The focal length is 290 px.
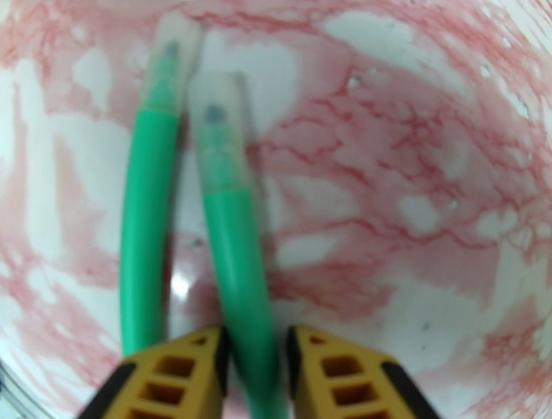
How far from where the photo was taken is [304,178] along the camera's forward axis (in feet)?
0.300

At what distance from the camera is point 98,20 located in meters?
0.094

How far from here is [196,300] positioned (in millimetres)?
94

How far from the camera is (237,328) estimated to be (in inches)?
3.18

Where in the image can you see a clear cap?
[168, 58]

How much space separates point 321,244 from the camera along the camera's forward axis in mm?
92

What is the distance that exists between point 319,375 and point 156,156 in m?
0.075

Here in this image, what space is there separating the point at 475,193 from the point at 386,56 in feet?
0.206

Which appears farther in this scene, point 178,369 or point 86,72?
point 86,72

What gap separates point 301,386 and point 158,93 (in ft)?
0.325

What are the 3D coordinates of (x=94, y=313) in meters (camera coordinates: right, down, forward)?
(-0.069, 0.047, 0.097)

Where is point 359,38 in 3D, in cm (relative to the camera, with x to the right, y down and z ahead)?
(3.6, -5.9, 8.9)

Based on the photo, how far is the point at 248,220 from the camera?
0.083 m

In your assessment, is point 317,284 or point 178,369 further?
point 317,284

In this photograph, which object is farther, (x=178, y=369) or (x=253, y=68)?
(x=253, y=68)

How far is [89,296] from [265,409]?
81 mm

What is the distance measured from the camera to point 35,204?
9.7 centimetres

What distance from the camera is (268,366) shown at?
8.2 centimetres
